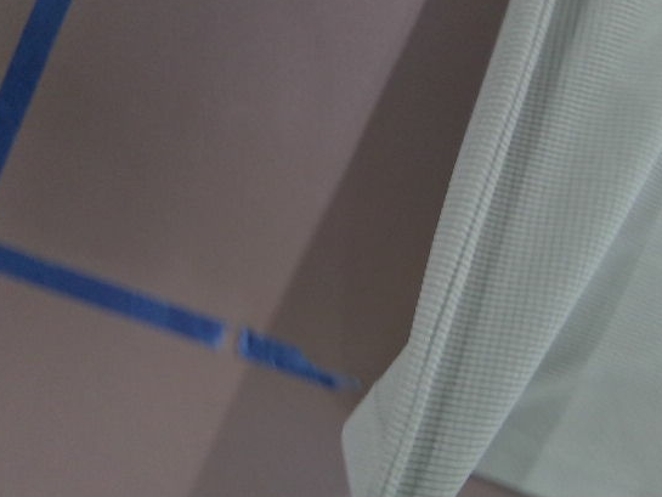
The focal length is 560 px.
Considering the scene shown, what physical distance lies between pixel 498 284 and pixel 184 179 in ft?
0.357

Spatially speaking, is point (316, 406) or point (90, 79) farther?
point (316, 406)

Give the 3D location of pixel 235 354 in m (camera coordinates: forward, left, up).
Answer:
(0.202, 0.034, -0.038)

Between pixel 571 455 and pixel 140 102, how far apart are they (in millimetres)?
208

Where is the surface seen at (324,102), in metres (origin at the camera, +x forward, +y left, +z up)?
(0.195, 0.002, 0.051)

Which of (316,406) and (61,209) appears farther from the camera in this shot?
(316,406)

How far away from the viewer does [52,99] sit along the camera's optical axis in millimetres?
184

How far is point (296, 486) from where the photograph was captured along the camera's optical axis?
20.9cm

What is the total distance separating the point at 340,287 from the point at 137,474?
0.320ft

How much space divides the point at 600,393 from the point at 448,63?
0.459 ft

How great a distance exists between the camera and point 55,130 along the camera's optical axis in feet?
0.606

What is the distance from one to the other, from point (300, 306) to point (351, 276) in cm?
2.1

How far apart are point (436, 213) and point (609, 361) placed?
3.61 inches

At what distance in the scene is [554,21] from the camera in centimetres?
18.1

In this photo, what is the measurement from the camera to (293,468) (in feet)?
0.684

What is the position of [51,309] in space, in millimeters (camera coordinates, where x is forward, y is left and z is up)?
(192, 94, -20)

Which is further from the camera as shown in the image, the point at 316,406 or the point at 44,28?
the point at 316,406

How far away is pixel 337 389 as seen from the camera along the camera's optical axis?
209 millimetres

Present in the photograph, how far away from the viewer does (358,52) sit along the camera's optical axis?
195mm

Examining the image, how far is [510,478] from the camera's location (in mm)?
221

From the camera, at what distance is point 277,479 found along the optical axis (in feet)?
0.683
